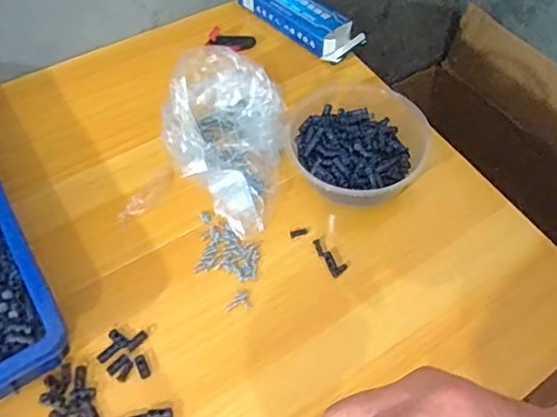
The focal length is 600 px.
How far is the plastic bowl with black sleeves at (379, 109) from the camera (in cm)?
62.3
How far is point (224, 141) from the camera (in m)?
0.55
